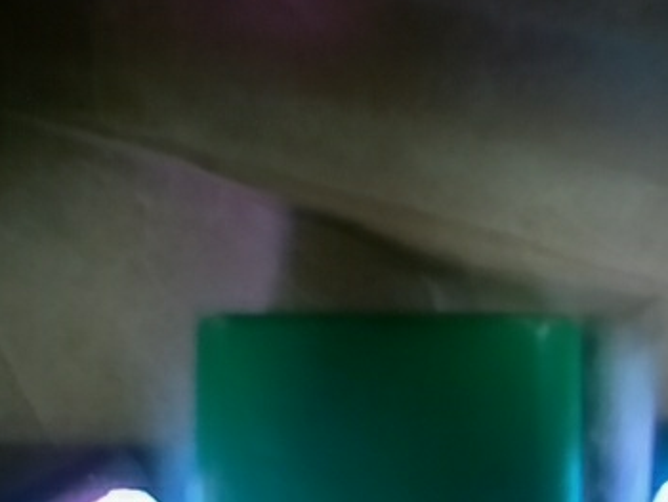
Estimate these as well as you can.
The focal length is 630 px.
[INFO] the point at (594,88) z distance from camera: 8 centimetres
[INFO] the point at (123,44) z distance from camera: 9 centimetres
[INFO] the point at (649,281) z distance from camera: 8 centimetres
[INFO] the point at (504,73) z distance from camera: 8 centimetres
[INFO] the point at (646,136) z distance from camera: 8 centimetres
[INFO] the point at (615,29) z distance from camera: 8 centimetres
